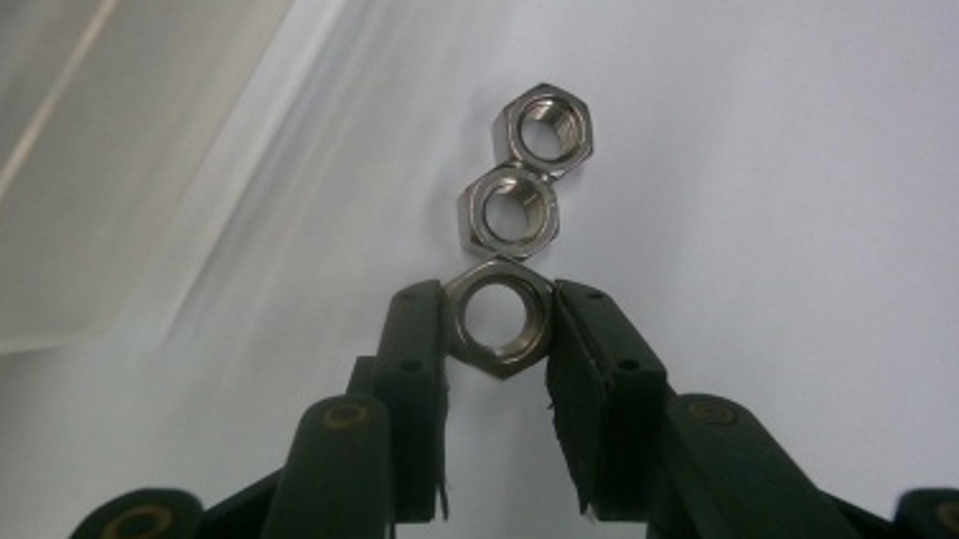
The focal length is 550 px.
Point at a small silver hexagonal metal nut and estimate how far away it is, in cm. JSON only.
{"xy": [510, 184], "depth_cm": 12.6}
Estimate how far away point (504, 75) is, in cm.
13.6
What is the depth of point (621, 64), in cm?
14.2
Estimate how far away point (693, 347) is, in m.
0.142
